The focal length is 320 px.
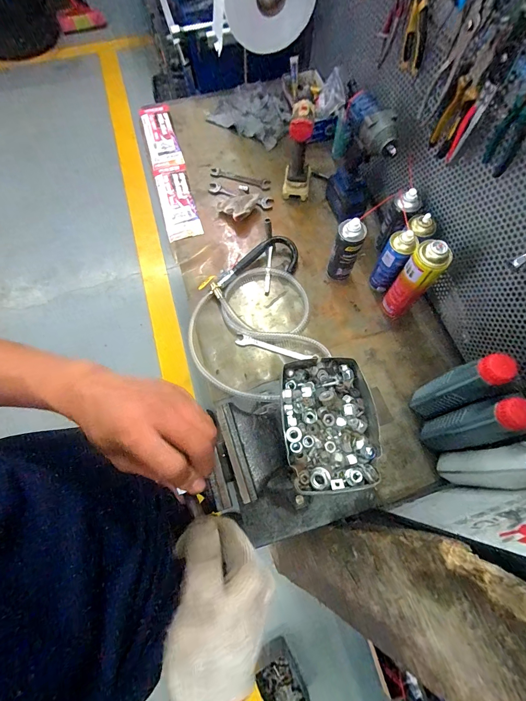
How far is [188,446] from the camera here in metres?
0.251

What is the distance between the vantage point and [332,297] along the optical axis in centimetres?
84.2

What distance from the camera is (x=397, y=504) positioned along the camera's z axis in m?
0.658

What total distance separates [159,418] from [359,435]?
0.328 m

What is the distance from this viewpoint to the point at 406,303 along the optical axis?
740 mm

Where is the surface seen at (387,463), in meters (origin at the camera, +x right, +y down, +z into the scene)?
(0.265, 0.240, 0.682)

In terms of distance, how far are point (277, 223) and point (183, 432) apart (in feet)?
2.661

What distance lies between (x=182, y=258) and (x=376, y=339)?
0.561 meters

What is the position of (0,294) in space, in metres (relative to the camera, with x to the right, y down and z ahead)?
(-1.396, -0.298, 1.704)

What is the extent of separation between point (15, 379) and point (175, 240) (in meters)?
0.706

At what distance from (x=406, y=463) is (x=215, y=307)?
57.1 centimetres

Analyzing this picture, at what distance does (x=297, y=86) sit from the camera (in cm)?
112.4

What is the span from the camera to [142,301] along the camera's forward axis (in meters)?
1.720

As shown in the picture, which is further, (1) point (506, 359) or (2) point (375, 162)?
(2) point (375, 162)

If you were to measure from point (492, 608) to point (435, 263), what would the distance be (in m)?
0.540

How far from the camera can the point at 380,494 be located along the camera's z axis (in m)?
0.668

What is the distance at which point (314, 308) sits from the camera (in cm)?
82.7

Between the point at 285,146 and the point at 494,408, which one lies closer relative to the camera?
the point at 494,408

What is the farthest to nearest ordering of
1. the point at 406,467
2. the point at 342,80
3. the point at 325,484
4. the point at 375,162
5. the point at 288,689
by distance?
the point at 288,689, the point at 342,80, the point at 375,162, the point at 406,467, the point at 325,484

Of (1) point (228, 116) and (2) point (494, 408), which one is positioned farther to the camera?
(1) point (228, 116)

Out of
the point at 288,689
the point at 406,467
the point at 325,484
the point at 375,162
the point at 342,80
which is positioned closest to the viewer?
the point at 325,484

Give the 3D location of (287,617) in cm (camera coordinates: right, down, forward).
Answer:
(9.7, 105.1, 126.0)

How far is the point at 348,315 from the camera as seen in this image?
2.721ft
